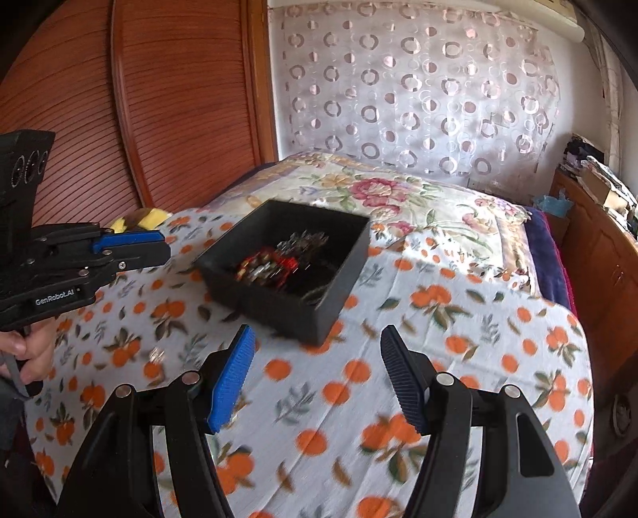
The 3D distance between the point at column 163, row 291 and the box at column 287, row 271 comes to seventeen centimetres.
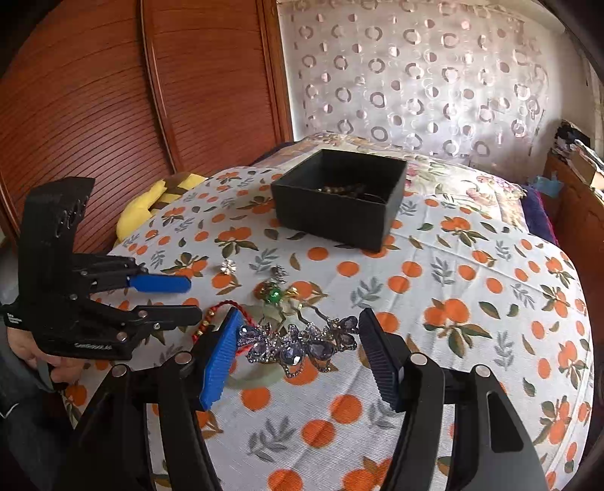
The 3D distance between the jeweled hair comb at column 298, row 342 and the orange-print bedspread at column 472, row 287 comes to eighteen centimetres.
